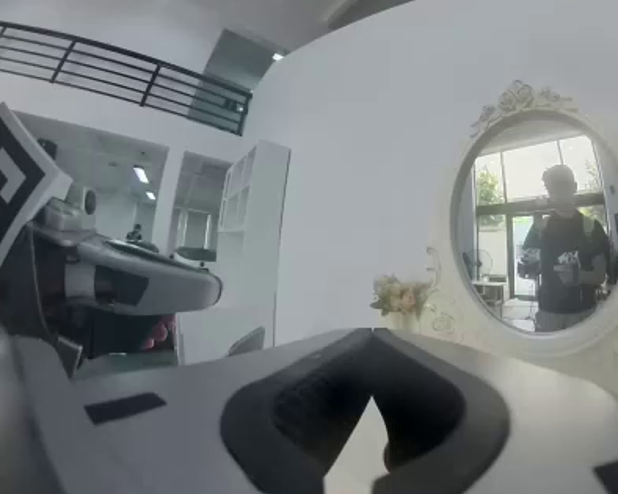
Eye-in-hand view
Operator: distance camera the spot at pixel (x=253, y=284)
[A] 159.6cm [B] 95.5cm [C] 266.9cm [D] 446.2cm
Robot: [A]
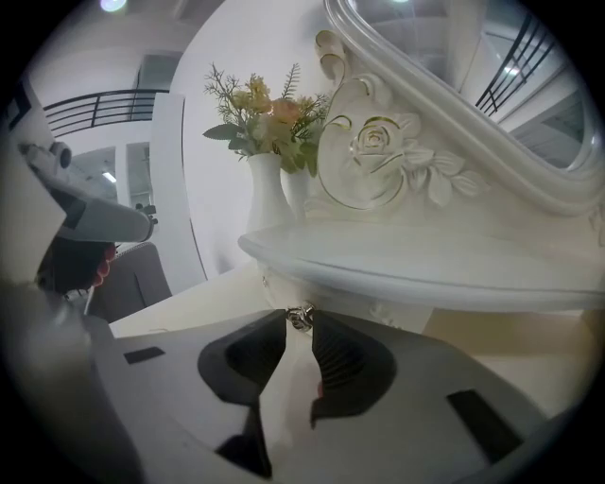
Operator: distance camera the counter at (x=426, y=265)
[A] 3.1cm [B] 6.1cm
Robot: [B]
